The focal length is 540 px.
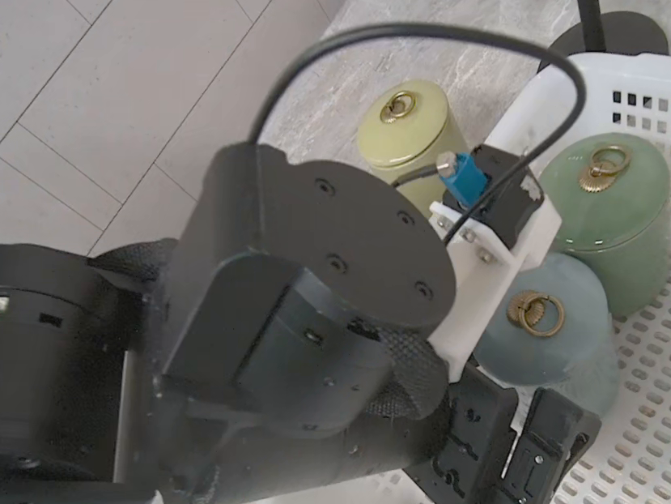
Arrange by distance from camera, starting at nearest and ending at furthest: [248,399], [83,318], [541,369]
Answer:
[248,399] < [83,318] < [541,369]

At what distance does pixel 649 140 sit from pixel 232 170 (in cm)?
30.0

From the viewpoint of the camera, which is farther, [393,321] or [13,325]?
[13,325]

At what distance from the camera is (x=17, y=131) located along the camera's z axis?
2.245 feet

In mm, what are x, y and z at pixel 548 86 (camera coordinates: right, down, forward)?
(141, -100, 358)

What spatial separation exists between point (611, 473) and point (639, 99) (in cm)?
22.2

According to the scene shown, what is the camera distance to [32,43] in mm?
678

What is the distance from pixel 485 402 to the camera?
0.726 ft

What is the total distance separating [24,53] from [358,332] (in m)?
0.650

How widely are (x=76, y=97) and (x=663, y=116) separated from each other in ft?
2.021

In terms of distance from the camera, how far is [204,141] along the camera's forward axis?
0.794 meters

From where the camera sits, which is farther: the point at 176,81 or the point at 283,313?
the point at 176,81

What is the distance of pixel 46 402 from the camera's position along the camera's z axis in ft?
0.535

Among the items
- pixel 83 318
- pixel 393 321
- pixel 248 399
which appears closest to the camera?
pixel 393 321

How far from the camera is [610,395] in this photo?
31.3 centimetres

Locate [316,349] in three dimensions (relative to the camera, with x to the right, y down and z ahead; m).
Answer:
(-0.004, 0.025, 0.145)

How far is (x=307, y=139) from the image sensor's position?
27.24 inches

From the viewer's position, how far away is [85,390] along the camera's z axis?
17.2 cm

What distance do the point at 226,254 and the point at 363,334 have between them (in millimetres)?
37

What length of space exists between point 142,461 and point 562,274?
0.744 feet

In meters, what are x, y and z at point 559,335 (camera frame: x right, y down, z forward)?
(0.121, 0.041, 0.274)

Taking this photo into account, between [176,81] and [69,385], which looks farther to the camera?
[176,81]

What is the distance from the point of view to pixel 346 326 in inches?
5.45
